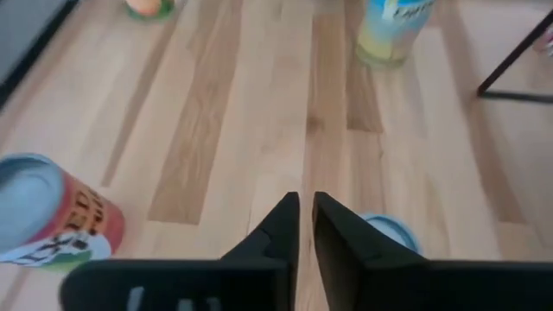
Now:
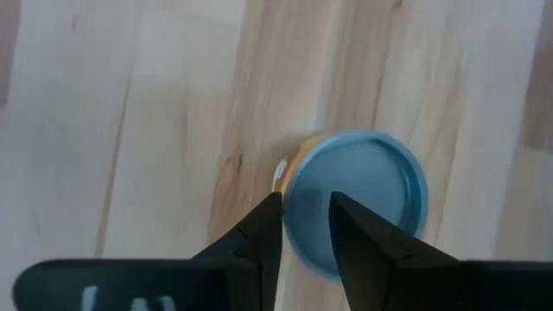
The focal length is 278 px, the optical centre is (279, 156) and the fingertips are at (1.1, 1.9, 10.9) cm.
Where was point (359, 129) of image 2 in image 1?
[376, 211]
